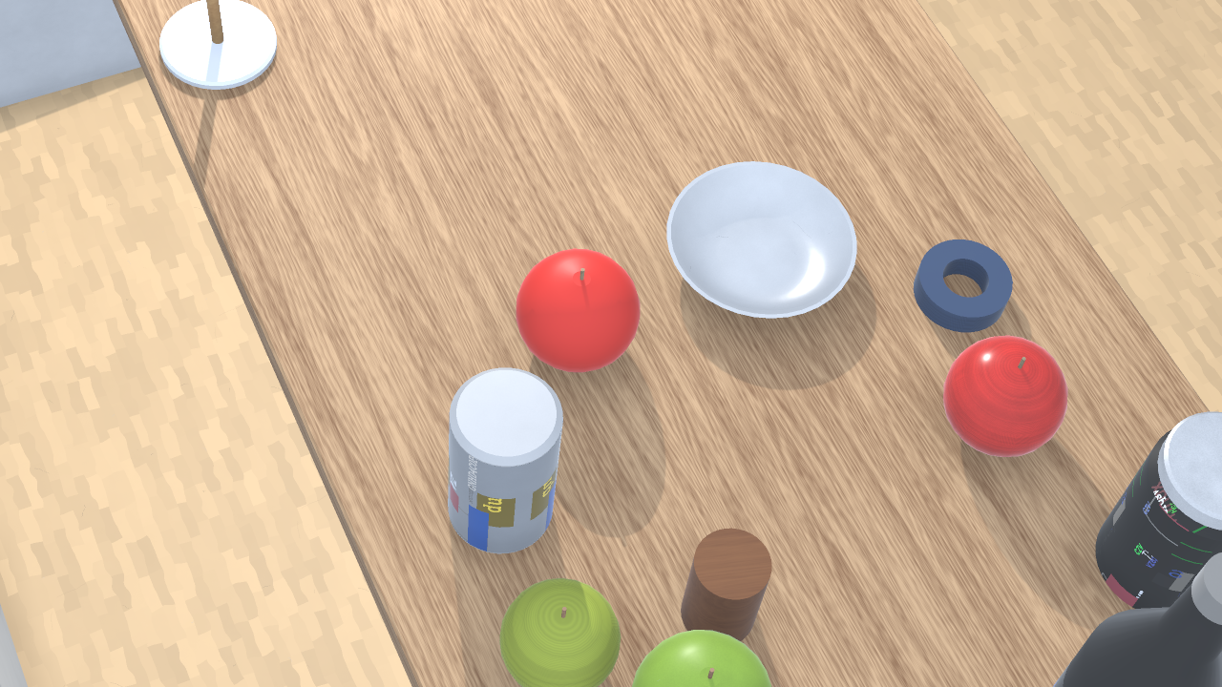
(1) Find the depth of the cylinder at 726,583. (in m)
Solution: 1.11 meters
(2) Find the depth of the bowl at 761,239. (in m)
Solution: 1.33 meters
(3) Find the depth of the can at 503,459. (in m)
Solution: 1.08 meters
(4) Find the depth of the surface at 879,114. (in m)
Solution: 1.40 meters
